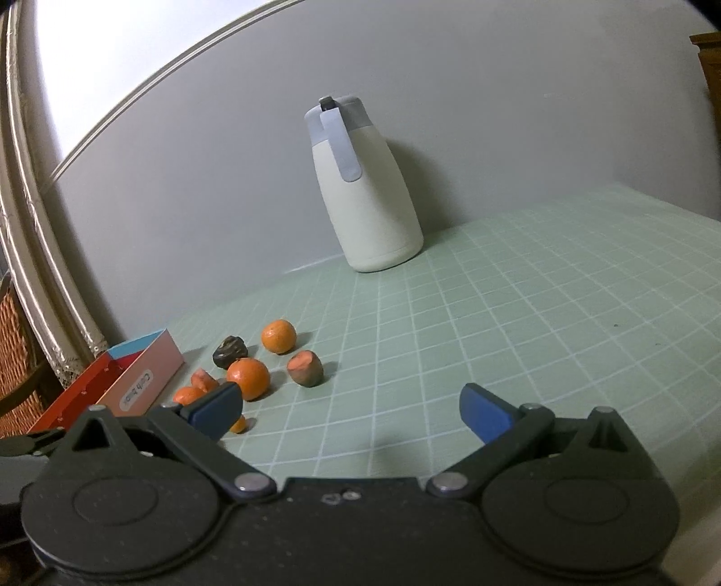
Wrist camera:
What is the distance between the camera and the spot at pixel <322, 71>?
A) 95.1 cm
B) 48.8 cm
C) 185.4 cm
B
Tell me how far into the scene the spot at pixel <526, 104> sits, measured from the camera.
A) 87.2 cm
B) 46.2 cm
B
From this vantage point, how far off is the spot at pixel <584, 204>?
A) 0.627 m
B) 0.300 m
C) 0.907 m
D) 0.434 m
D
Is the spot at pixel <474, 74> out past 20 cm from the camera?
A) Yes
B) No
A
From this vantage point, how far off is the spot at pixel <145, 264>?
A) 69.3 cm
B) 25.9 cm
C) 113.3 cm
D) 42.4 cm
A
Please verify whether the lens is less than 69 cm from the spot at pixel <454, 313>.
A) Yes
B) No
A
